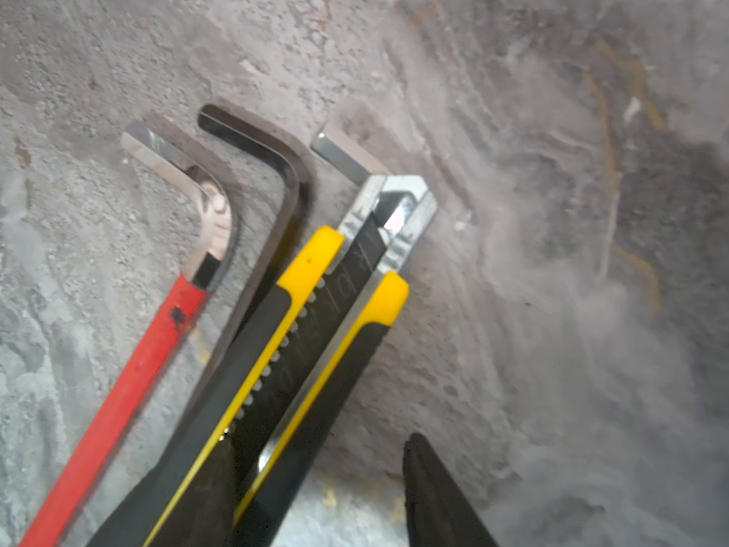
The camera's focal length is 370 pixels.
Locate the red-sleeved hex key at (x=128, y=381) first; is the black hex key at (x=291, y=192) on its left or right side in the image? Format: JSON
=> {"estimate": "right"}
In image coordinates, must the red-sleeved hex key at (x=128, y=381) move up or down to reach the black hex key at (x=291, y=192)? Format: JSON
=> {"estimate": "up"}
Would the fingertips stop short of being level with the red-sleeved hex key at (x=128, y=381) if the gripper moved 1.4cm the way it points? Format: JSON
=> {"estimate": true}
